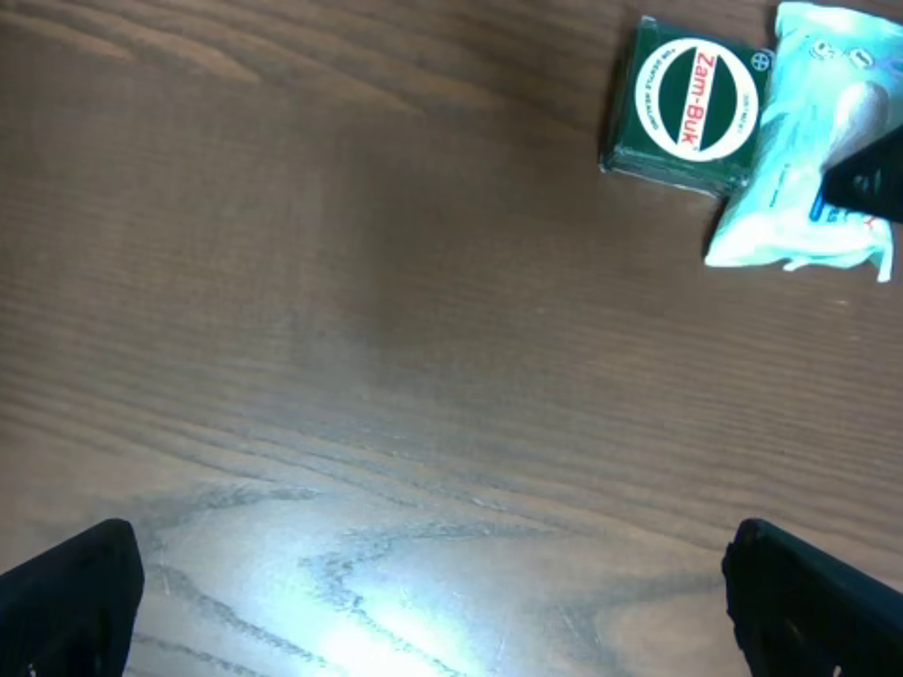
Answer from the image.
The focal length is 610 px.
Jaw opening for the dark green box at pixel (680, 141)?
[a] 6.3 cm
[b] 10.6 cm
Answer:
a
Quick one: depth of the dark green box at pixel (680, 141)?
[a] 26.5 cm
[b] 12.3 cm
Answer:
a
